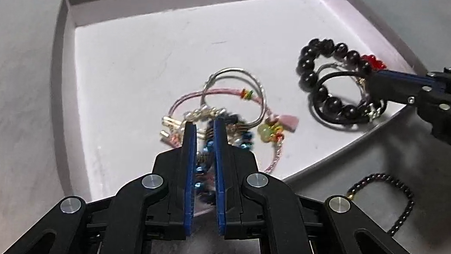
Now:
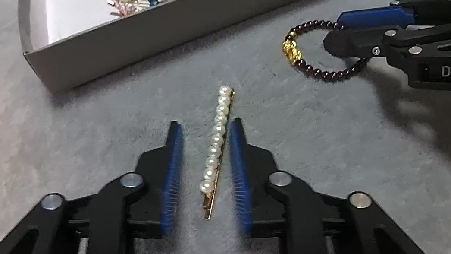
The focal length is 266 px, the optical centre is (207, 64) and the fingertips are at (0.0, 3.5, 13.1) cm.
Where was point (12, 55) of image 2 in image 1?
[36, 161]
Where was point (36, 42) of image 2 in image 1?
[75, 176]
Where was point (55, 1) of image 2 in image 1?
[91, 97]
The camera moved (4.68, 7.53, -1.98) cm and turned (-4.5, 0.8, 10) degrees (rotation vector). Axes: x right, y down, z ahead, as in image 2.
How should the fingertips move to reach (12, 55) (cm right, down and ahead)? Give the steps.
In image 1: (36, 161)
Lens distortion: too large to triangulate
Depth by eye ≈ 16.0 cm
Right of the camera ≈ -14.6 cm
Down from the camera ≈ -0.7 cm
Offset = (right, down, depth) - fingertips = (-14.6, -0.7, 16.0) - (0.0, 3.5, 13.1) = (-14.6, -4.2, 2.9) cm
If I closed now, would that point be between the fingertips? no
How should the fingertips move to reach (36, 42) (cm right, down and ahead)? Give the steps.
In image 1: (75, 176)
Lens distortion: too large to triangulate
Depth by eye ≈ 13.8 cm
Right of the camera ≈ -10.4 cm
Down from the camera ≈ -1.3 cm
Offset = (right, down, depth) - fingertips = (-10.4, -1.3, 13.8) - (0.0, 3.5, 13.1) = (-10.4, -4.8, 0.7) cm
If I closed now, would that point be between the fingertips? no
